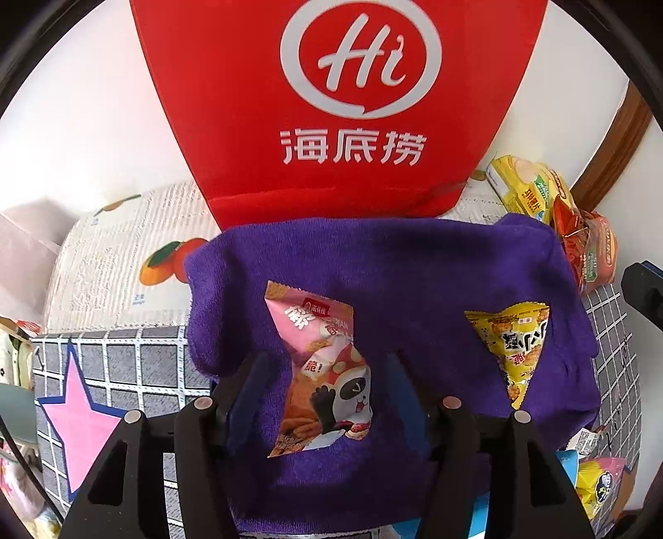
Estimate the distance from the camera to the purple terry-cloth towel at (414, 265). Answer: 20.0 centimeters
Check whether the distance from the camera to the surface at (324, 442) exceeds 21 centimeters. True or false? Answer: false
how much further is the surface at (453, 357) than the cartoon panda at (351, 399) from the cam Answer: 6.2 centimeters
Farther one, the surface at (341, 169) or the surface at (398, 100)? Answer: the surface at (341, 169)
